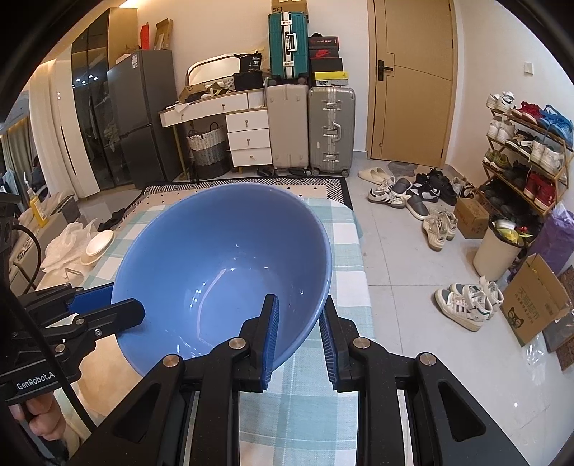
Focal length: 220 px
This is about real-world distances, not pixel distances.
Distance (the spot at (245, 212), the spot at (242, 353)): 153 mm
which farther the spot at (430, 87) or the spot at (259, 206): the spot at (430, 87)
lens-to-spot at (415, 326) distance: 829 mm
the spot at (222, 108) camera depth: 1562 mm
